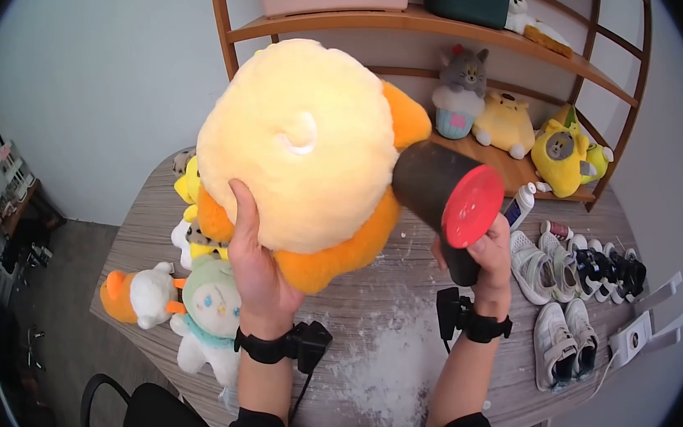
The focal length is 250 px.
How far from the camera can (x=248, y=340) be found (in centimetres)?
23.1

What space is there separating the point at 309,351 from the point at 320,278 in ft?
0.300

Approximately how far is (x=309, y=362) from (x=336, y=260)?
134 millimetres

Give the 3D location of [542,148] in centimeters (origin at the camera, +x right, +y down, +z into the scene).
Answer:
(55.1, -17.7, 51.4)

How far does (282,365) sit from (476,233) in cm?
25.4

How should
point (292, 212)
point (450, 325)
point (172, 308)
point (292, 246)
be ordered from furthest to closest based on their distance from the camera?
point (172, 308), point (450, 325), point (292, 246), point (292, 212)

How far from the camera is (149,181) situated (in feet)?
2.416

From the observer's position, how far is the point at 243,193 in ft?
0.591

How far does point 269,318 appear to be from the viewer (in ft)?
0.724

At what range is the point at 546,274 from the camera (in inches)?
15.87

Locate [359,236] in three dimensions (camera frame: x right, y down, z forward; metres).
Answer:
(0.014, 0.019, 0.203)

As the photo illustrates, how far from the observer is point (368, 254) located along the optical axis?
213mm

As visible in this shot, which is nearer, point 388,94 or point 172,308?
point 388,94

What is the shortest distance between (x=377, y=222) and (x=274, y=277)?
4.03 inches

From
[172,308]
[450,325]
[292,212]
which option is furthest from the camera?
[172,308]

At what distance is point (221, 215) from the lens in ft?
0.672

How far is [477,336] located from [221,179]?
1.047 ft

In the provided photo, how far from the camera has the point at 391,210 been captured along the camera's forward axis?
7.97 inches

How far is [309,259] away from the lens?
207mm

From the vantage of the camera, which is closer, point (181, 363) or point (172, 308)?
point (181, 363)

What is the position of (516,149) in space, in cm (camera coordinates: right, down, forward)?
(49.6, -18.1, 57.6)

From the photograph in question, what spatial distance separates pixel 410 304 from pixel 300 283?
0.301 m

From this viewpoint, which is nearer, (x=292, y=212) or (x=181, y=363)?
(x=292, y=212)
